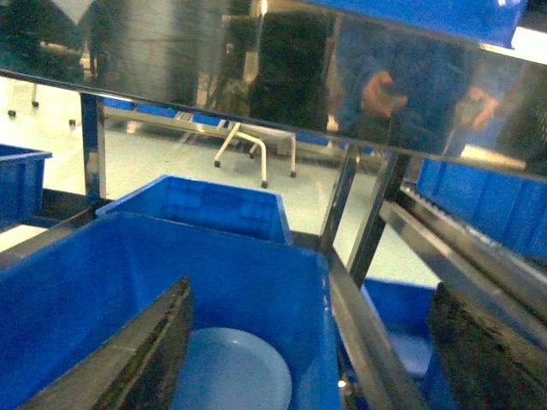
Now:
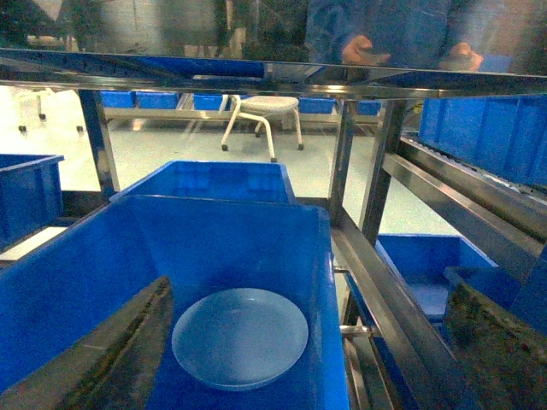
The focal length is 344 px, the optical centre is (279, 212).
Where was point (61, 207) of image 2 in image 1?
[39, 206]
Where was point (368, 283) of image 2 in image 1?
[352, 332]
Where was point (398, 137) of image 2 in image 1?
[398, 187]
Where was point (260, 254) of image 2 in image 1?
[248, 293]
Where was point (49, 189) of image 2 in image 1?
[30, 185]
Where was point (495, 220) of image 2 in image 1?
[495, 291]
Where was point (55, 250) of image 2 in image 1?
[27, 269]
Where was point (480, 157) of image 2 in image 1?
[479, 219]
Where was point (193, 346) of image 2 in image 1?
hidden
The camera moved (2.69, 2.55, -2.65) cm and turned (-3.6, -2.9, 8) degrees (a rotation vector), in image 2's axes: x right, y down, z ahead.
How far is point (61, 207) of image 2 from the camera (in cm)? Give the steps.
Same point in image 1: (39, 206)
Lens distortion: small
With the camera's turn undone = (39, 206) rotated by (3.6, 2.9, -8) degrees = (64, 216)
Shift in y = 216 - 207 = 9 px, too small to triangulate
Depth by eye ≈ 99.5 cm
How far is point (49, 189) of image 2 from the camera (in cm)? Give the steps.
Same point in image 1: (30, 185)
Lens distortion: small
With the camera's turn undone = (30, 185) rotated by (3.6, 2.9, -8) degrees = (52, 197)
Shift in y = 197 - 189 = 8 px, too small to triangulate
Depth by eye ≈ 93.6 cm
